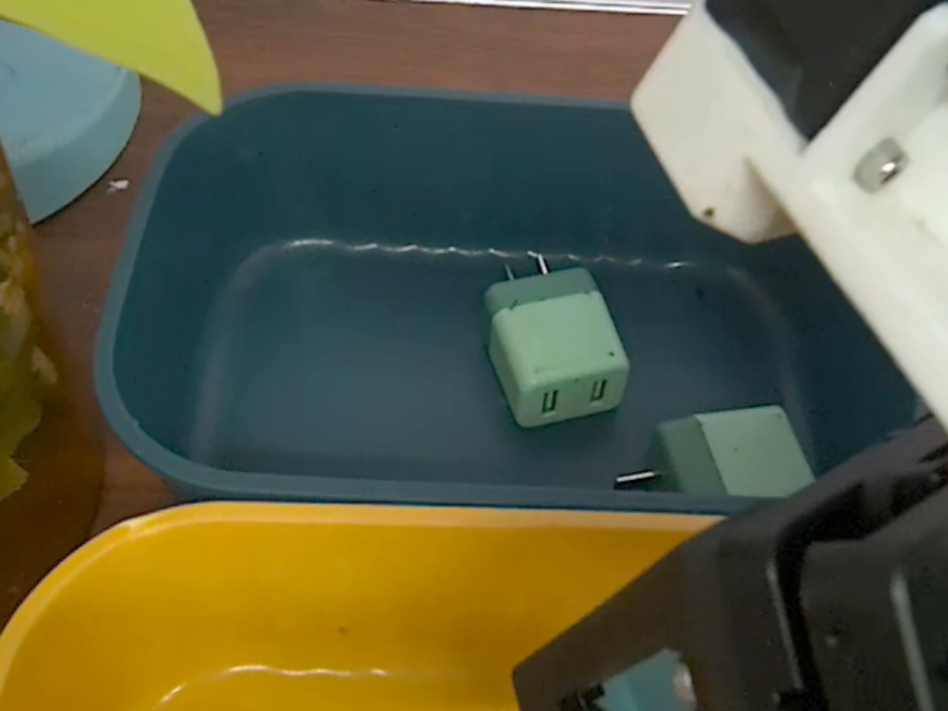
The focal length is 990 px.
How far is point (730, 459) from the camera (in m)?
0.323
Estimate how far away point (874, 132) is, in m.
0.129
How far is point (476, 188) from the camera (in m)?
0.387
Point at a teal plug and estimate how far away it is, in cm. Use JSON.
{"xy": [548, 326], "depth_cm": 35.1}
